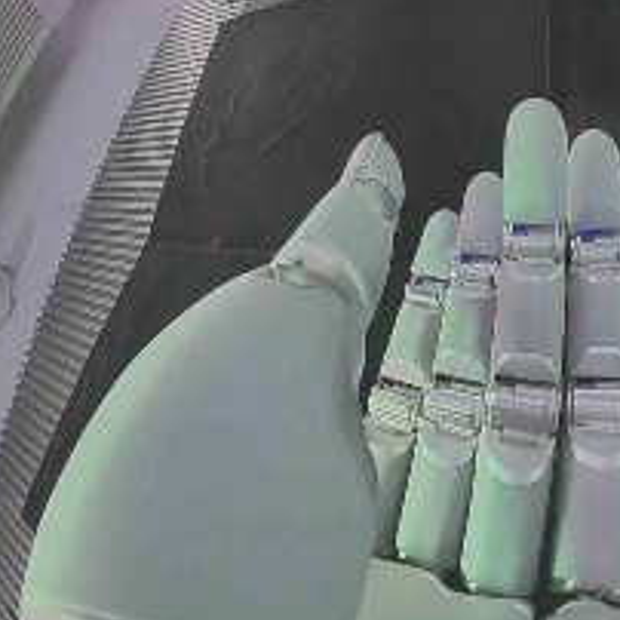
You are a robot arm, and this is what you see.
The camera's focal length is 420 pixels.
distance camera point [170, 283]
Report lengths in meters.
approximately 1.090 meters

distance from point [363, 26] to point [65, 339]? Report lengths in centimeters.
approximately 124.8 centimeters

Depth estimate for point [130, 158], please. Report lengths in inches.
approximately 56.3 inches

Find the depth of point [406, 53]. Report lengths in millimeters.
approximately 953 millimeters

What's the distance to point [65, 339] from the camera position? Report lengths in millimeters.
approximately 1300 millimeters

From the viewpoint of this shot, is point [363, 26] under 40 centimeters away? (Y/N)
N

